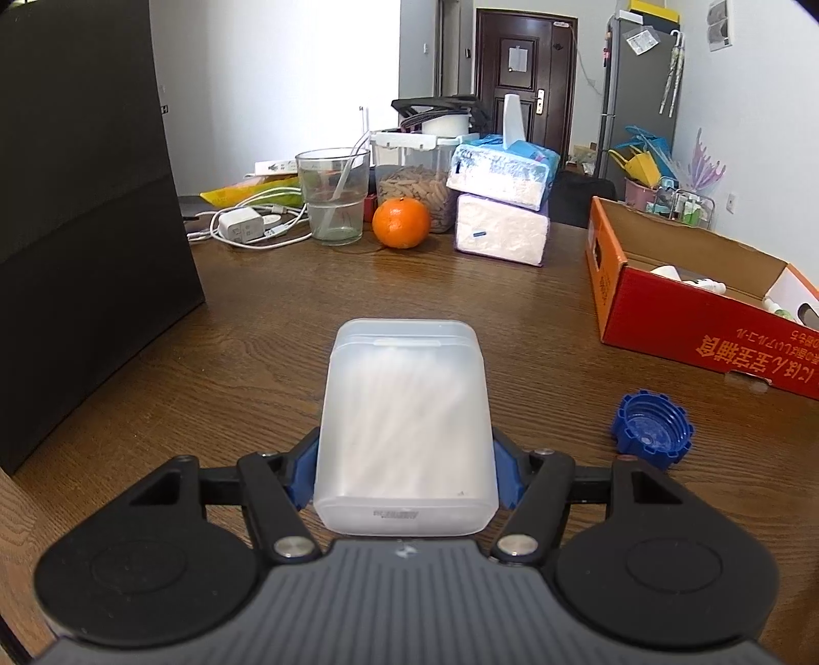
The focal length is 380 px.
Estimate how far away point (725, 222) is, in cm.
129.6
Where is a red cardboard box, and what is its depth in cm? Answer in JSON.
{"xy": [646, 312], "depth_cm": 25.3}
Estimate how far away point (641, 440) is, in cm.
17.9
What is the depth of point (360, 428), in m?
0.120
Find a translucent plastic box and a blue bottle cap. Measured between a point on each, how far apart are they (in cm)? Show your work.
Translucent plastic box: at (405, 442), depth ≈ 11.7 cm
Blue bottle cap: at (649, 428), depth ≈ 20.0 cm
Offset in the image plane ≈ 15.4 cm
Depth offset = 20.0 - 11.7 = 8.3 cm
Total distance = √(offset in the image plane² + depth offset²) = √(15.4² + 8.3²) = 17.5 cm
